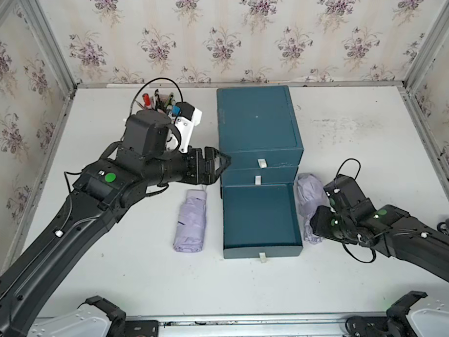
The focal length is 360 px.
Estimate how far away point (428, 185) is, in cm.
100.8
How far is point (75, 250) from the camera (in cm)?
52.9
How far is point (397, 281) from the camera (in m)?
0.842
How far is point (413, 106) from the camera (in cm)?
122.7
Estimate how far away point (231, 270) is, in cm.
83.9
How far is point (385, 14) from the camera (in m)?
1.082
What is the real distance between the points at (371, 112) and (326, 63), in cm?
21.9
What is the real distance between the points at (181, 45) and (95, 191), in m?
0.747
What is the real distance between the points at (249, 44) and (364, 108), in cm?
43.7
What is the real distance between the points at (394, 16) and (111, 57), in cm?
90.1
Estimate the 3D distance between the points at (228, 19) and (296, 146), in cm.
49.0
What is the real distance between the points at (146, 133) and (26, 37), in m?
0.727
